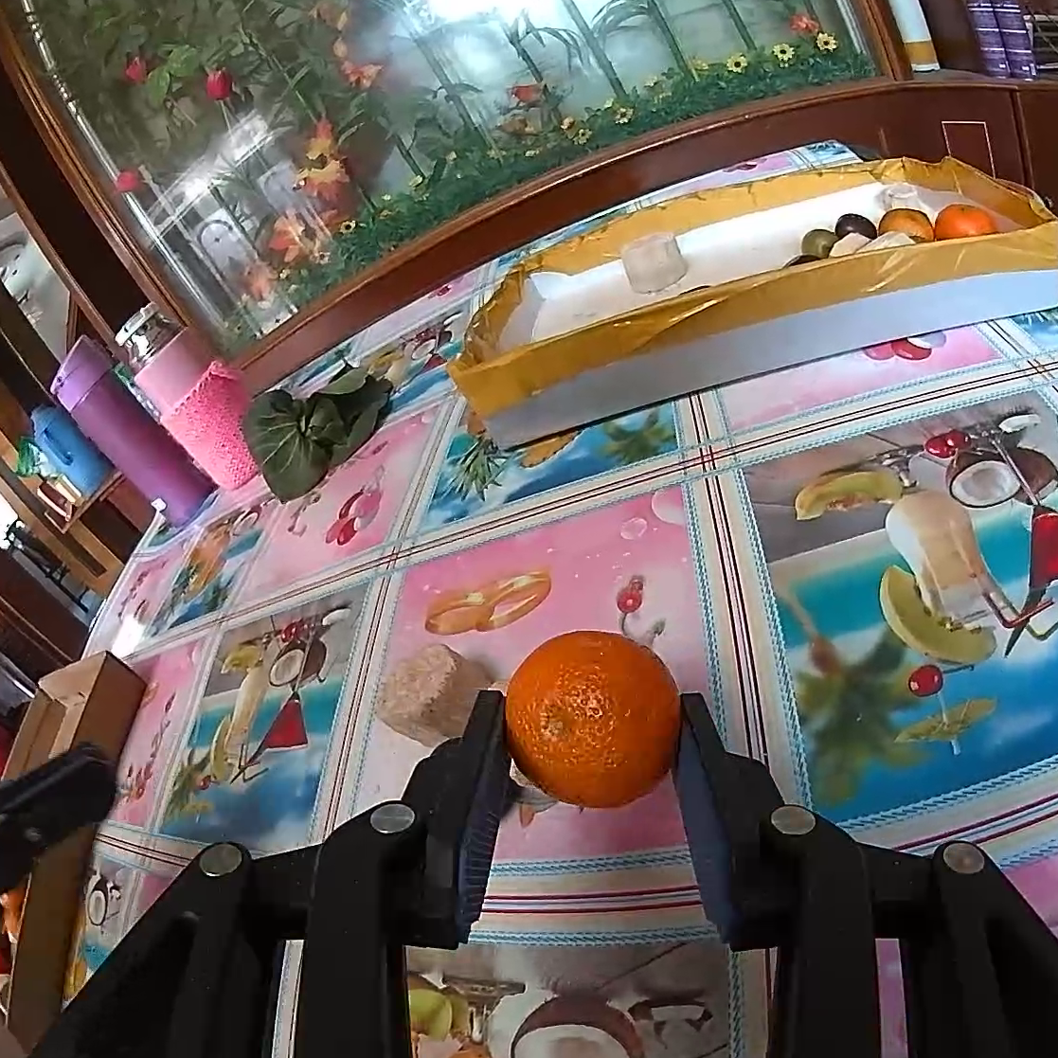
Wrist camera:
Measured across, the round orange mandarin at (x=593, y=718) comes to 3 cm.
When the counter at (x=923, y=803) and the pink knit-sleeved cup at (x=209, y=418) are compared by camera distance, the farther is the pink knit-sleeved cup.
The z-distance from the camera to the gold-lined box at (x=781, y=306) is 20 cm.
Measured point to point, the gold-lined box at (x=781, y=306) and the pink knit-sleeved cup at (x=209, y=418) are 45 cm apart.
